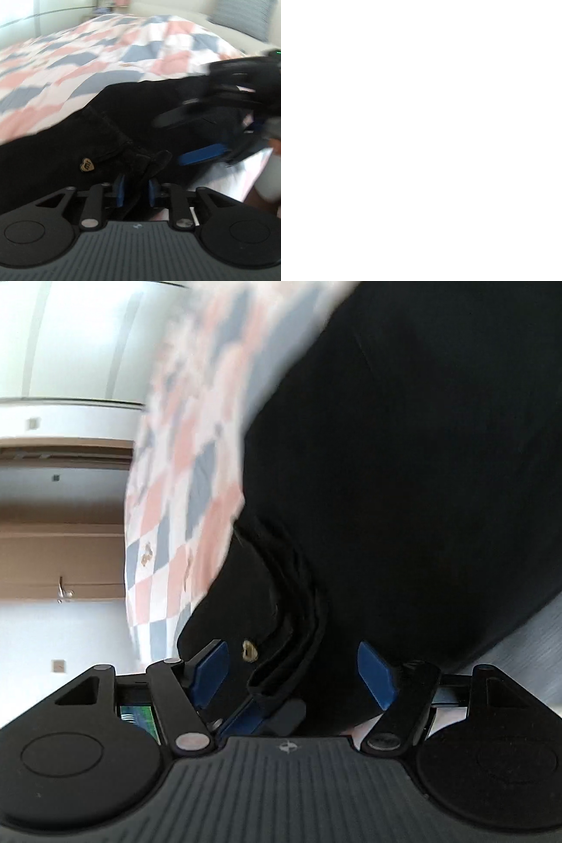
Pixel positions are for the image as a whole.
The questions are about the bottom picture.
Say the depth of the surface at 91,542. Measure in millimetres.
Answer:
That's 2239 millimetres.
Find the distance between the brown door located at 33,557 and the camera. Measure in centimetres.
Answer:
189.6 centimetres or so.
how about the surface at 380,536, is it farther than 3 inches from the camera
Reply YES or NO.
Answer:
YES.
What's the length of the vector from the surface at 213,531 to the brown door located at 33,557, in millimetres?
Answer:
The distance is about 2327 millimetres.
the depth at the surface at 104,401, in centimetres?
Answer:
Its depth is about 168.9 centimetres.
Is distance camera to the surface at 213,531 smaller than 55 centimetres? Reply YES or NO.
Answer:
YES.
